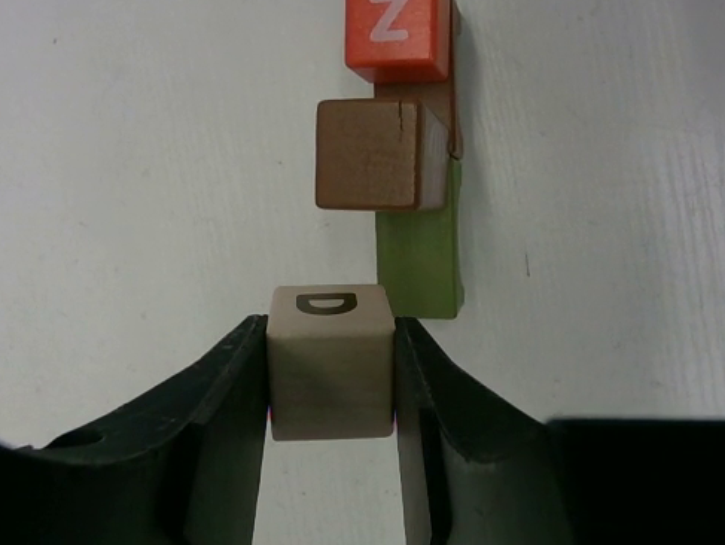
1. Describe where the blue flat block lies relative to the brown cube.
The flat block partly under the brown cube is green, not blue, and it extends below the cube in the view.
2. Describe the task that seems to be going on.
The gripper is holding a block, apparently to stack or place it with the other blocks.
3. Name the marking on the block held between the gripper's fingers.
A dark letter D
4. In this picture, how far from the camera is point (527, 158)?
238 mm
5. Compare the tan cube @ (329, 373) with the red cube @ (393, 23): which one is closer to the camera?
the tan cube
